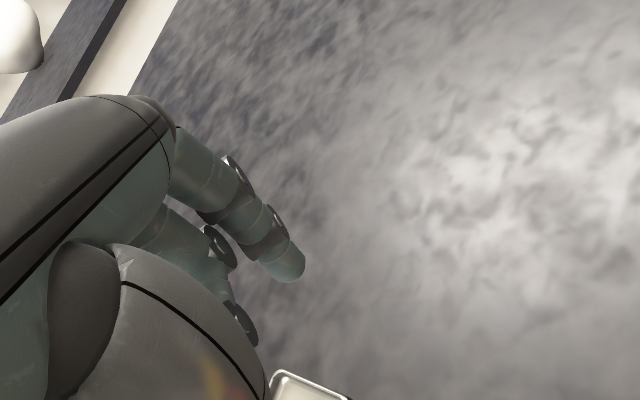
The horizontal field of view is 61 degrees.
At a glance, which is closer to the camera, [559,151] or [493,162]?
[559,151]

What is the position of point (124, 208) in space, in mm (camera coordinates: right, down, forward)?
(-37, 2, 104)

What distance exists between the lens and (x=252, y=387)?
98 mm

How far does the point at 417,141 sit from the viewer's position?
58.0cm

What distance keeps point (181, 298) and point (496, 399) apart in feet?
1.23

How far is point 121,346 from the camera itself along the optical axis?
0.268 feet

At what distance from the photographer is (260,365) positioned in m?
0.10

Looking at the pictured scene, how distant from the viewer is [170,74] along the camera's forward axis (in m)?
1.12

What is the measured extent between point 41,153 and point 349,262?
0.48m

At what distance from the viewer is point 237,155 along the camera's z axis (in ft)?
2.64

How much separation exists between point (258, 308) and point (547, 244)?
12.81 inches

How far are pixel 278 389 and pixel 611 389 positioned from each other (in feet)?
0.78

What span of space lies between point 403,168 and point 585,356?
0.26 metres

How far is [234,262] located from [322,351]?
36.1cm

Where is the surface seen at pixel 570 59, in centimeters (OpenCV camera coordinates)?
(23.0, -12.9, 50.1)

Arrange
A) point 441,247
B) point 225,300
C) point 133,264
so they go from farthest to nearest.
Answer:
point 441,247
point 225,300
point 133,264

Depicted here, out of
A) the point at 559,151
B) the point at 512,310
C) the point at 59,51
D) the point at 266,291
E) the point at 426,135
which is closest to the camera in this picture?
the point at 512,310

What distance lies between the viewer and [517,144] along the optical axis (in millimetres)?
497

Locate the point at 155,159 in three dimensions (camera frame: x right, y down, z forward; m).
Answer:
(-0.036, -0.009, 0.120)

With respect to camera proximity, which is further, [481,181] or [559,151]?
[481,181]

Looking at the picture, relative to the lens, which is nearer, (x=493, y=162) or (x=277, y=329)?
(x=493, y=162)

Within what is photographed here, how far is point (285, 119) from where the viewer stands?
2.508 ft

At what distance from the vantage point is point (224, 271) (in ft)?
0.60
